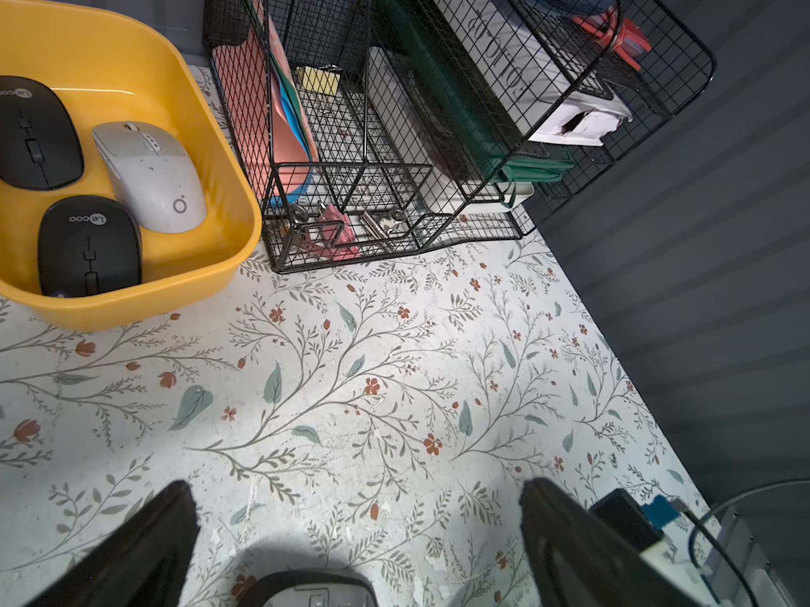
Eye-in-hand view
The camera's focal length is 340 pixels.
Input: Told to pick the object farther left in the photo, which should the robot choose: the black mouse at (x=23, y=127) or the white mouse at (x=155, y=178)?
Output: the black mouse
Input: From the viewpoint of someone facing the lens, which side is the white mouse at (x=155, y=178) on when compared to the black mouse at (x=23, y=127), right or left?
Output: left
